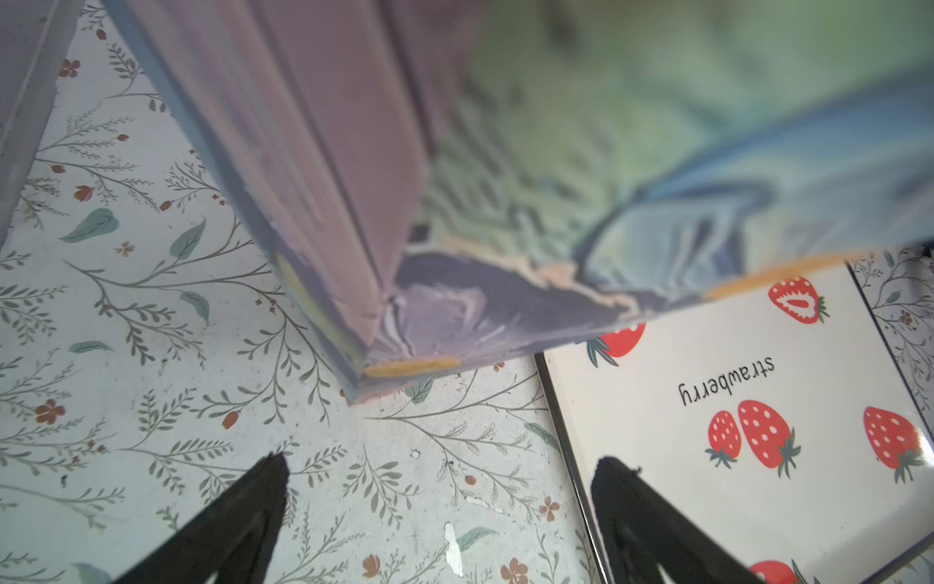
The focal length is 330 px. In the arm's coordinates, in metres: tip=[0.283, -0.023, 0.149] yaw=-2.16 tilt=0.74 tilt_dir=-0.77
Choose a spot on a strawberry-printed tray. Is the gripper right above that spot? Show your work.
Strawberry-printed tray: at (750, 396)
Where the gripper would land: (403, 421)
Offset right in the picture ≈ 0.305 m
Offset up in the picture ≈ 0.012 m
Picture right, in the arm's axes = (cos(yaw), sin(yaw)) = (cos(-2.16), sin(-2.16)) = (-0.556, -0.831)
Picture up, in the arm's axes = (-sin(yaw), cos(yaw)) = (0.831, -0.556)
Move = offset right * picture right + offset up * picture up = 0.305 * (-0.556, -0.831) + 0.012 * (0.831, -0.556) = (-0.160, -0.260) m
Target = tip + move = (0.283, -0.023) + (-0.160, -0.260) = (0.123, -0.283) m
Length of the move = sqrt((-0.160)^2 + (-0.260)^2) = 0.305 m
Lined up (within 0.02 m)? 0.305 >= 0.02, so no
